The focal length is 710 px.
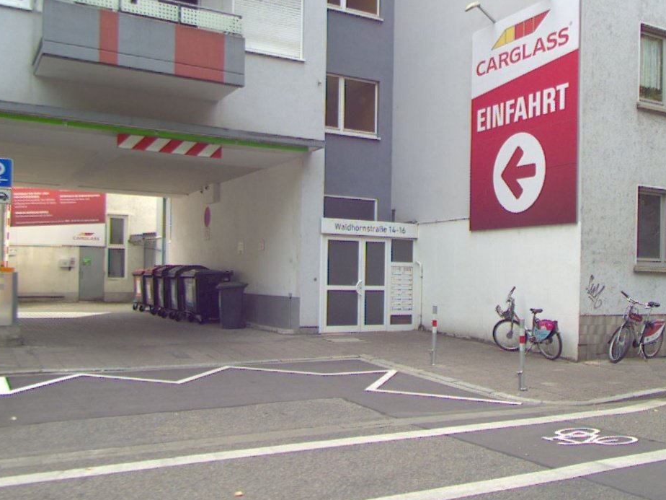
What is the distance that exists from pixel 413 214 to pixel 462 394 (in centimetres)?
823

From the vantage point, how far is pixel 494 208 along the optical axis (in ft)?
45.6

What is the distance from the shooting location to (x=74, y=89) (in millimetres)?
13268

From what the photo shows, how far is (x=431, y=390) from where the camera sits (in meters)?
9.11

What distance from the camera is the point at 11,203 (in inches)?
1064

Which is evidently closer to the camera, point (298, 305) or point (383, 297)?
point (298, 305)

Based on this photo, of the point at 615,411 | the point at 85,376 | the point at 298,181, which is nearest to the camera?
the point at 615,411

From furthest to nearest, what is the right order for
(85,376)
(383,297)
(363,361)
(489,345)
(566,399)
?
(383,297)
(489,345)
(363,361)
(85,376)
(566,399)

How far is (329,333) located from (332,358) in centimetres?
271

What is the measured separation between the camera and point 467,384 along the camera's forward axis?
31.6ft

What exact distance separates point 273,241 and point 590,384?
8.61m

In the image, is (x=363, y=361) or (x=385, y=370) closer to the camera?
(x=385, y=370)

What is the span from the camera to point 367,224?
52.6 feet

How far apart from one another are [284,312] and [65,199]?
51.4ft

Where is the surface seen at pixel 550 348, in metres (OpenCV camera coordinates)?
(3.80, 1.65, 12.16)

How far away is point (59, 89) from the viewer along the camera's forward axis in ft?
43.1

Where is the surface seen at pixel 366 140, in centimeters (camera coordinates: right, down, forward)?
(84, -257, 1751)

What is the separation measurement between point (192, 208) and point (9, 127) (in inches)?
339

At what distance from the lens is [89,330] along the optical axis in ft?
47.7

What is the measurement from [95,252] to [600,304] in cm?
2132

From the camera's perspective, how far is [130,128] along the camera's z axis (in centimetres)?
1353

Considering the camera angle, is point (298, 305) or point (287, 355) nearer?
point (287, 355)

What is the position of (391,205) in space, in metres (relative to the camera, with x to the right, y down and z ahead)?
(1.46, -1.06, 17.59)
